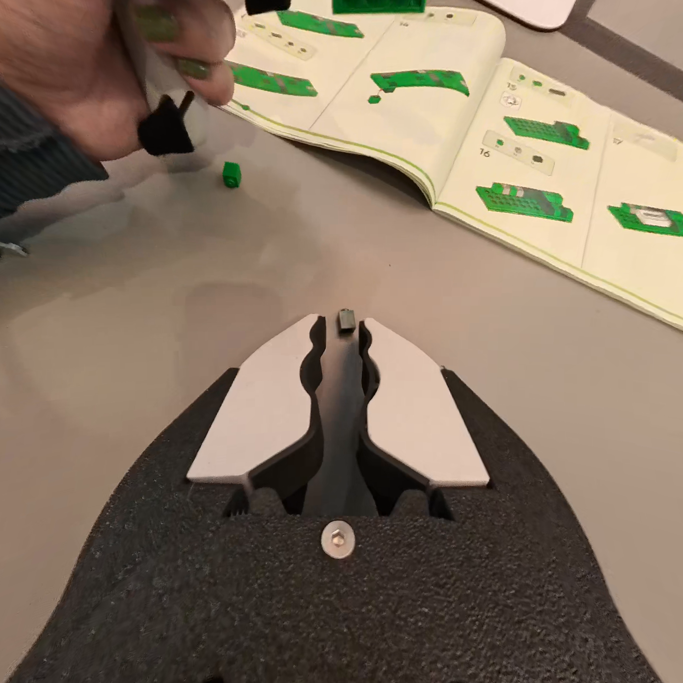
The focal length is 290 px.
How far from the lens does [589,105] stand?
0.23 m

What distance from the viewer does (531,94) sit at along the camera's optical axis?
0.23m

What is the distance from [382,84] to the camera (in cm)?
19.7

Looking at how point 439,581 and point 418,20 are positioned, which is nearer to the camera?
point 439,581

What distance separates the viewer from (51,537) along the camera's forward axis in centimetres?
11.3

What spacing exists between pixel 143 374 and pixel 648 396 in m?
0.27

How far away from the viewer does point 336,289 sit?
0.526 ft

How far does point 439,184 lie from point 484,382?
0.13 m

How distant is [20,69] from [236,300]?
103 millimetres

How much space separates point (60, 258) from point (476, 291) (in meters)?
0.23

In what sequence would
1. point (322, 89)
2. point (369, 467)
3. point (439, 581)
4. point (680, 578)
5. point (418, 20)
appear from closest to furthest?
point (439, 581) < point (369, 467) < point (680, 578) < point (322, 89) < point (418, 20)

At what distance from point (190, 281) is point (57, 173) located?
0.06 metres

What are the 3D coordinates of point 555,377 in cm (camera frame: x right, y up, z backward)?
(12.1, -2.1, -16.2)

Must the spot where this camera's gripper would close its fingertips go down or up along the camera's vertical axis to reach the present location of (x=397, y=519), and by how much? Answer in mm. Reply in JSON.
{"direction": "down", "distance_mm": 42}

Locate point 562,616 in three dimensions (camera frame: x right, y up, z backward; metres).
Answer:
(0.032, -0.040, -0.041)

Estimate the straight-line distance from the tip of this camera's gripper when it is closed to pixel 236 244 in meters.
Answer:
0.08

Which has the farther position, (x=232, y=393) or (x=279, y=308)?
(x=279, y=308)

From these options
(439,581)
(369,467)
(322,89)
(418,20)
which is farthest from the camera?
(418,20)

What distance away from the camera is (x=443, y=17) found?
0.727ft

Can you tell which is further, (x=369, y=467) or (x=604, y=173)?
(x=604, y=173)

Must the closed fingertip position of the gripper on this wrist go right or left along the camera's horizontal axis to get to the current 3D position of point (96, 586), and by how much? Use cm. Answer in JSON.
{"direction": "left", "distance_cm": 4.0}

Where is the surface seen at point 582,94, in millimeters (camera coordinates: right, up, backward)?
(199, 204, -237)

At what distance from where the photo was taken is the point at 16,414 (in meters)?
0.12

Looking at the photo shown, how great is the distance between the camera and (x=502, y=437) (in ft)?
0.24

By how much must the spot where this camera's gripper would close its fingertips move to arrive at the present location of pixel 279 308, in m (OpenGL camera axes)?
(-0.033, 0.008, -0.010)

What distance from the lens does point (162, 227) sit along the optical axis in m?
0.16

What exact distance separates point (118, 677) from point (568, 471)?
184 millimetres
